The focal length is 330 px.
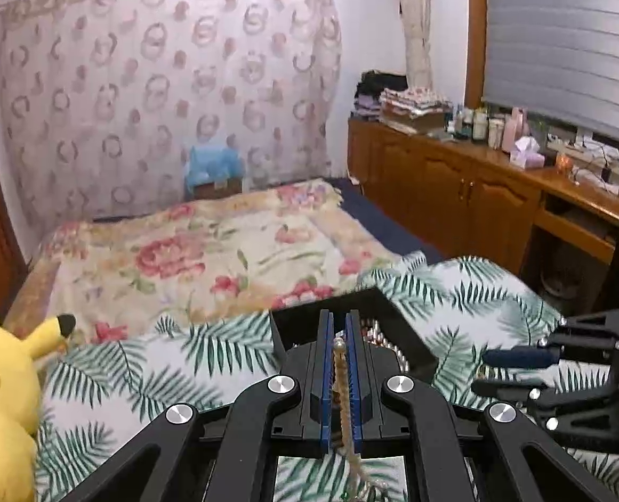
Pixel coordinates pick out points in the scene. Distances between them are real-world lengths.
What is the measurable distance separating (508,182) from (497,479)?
1.427 metres

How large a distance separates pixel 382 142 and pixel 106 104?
1.738 meters

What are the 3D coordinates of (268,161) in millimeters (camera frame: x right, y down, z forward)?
(-277, -595, 2131)

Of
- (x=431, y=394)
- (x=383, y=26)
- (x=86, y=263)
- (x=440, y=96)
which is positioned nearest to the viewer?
(x=431, y=394)

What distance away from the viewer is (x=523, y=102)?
1389 mm

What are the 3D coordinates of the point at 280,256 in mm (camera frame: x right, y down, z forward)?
(-94, 18, 1066)

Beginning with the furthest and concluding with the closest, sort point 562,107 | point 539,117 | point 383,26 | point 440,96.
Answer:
point 383,26
point 440,96
point 539,117
point 562,107

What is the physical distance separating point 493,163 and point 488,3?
1119 millimetres

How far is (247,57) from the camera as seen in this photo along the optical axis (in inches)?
69.52

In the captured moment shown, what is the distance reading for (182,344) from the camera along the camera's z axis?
364 millimetres

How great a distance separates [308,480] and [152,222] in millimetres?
1288

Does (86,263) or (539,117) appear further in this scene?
(539,117)

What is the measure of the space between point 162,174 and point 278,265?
1.330m

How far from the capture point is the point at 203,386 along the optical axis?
316 mm

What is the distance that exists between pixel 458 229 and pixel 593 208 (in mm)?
735

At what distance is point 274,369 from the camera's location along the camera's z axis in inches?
13.30

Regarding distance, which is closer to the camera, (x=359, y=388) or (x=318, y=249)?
(x=359, y=388)

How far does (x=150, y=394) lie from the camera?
0.300 metres

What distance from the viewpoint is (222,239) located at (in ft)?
3.844

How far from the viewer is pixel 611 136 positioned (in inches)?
38.18

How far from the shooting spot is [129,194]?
185.1 cm

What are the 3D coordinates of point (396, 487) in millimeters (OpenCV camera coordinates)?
(68, 202, 218)

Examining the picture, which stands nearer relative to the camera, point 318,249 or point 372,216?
point 318,249
